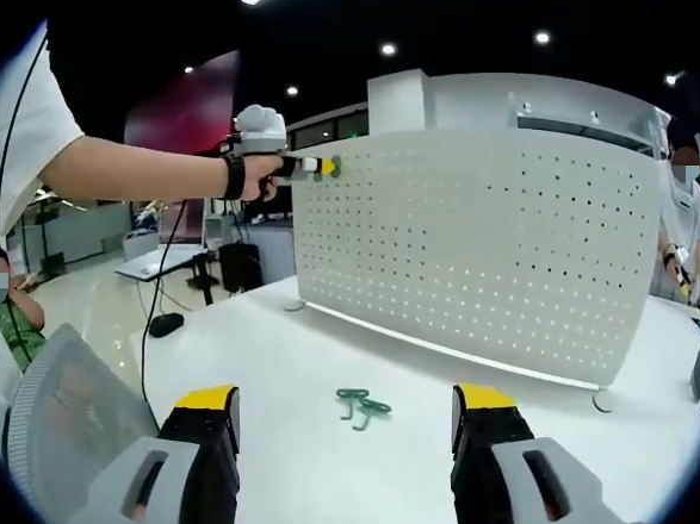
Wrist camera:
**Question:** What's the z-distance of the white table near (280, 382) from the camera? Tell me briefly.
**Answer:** I'd say 34 cm.

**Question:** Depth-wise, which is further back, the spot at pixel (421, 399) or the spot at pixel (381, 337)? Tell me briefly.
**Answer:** Farther: the spot at pixel (381, 337)

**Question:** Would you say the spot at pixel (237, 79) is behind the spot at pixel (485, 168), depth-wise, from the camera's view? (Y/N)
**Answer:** Y

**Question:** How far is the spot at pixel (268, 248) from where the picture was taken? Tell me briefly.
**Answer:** The camera is 258 cm from the spot at pixel (268, 248).

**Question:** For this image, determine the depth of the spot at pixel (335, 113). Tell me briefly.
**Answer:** That's 367 cm.

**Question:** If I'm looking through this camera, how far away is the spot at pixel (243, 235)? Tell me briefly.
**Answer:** That's 278 cm.

